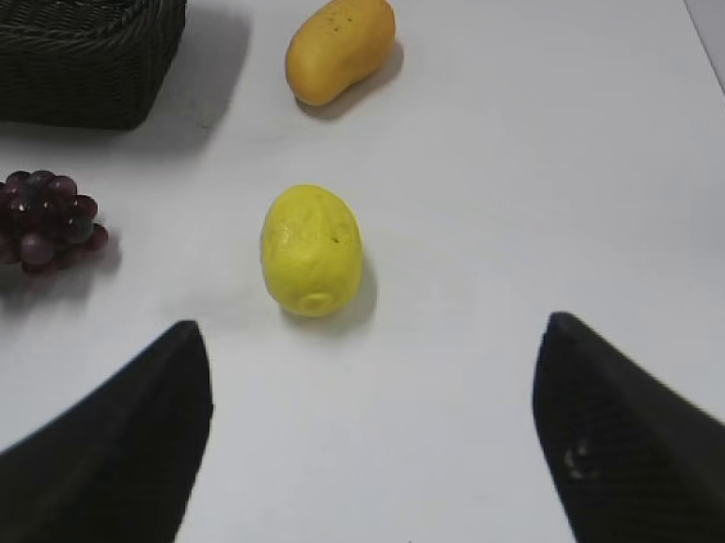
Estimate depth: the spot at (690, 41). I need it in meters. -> 0.516 m
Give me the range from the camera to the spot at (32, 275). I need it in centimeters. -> 40.0 cm
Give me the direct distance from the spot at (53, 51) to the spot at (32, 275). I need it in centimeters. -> 13.8 cm
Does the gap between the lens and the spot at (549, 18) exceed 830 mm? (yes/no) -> no
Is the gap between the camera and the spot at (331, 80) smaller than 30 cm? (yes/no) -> no
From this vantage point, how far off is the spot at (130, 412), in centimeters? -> 8.9 cm
